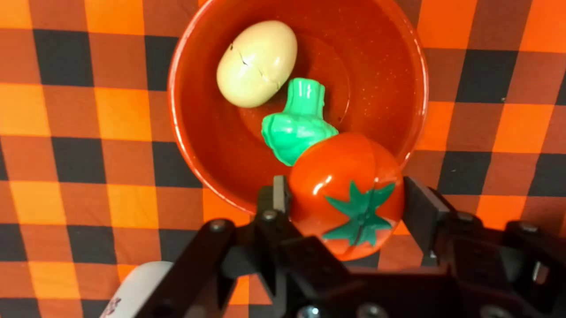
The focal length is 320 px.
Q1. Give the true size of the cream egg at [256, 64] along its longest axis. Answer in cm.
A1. 6.4

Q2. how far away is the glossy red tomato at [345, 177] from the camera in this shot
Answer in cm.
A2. 13.9

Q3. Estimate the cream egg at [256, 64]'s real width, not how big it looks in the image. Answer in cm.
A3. 4.3

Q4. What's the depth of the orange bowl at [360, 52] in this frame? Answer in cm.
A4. 23.6

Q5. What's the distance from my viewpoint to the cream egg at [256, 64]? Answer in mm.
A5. 213

